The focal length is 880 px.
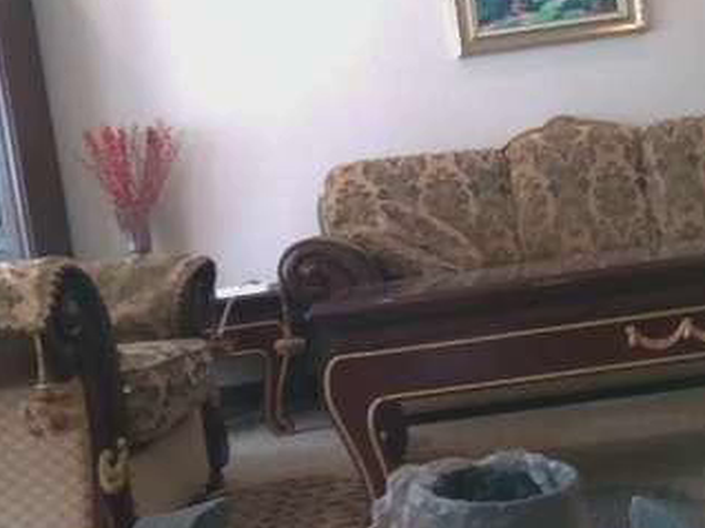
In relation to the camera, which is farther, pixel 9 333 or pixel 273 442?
pixel 273 442

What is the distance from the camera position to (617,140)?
11.052 ft

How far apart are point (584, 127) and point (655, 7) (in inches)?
24.87

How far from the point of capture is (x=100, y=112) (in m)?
3.739

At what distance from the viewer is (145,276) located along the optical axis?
7.524ft

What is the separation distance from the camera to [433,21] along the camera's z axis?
11.960 ft

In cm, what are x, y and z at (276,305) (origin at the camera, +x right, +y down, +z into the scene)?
(-25.0, 13.8, 290.1)

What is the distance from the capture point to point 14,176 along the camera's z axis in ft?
11.061

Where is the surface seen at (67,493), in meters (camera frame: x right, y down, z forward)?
(-0.494, 0.400, 1.514)

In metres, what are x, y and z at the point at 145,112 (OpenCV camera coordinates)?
(-0.862, -0.631, 3.727)

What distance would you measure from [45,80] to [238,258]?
109.8 centimetres

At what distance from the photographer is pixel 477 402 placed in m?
2.716

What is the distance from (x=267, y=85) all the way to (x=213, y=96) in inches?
8.95

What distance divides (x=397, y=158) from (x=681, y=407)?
146.4 centimetres

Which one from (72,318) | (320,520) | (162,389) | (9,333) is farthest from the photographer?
(320,520)

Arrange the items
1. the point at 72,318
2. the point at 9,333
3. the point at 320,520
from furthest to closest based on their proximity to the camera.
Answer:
the point at 320,520 > the point at 72,318 > the point at 9,333

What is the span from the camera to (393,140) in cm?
366.3

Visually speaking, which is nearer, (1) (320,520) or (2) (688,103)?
(1) (320,520)

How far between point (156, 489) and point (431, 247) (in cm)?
137.2

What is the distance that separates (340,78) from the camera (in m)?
3.674

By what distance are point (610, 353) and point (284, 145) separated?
2.285 m

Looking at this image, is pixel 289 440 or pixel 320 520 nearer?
pixel 320 520

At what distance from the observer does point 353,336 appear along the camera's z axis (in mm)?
1681
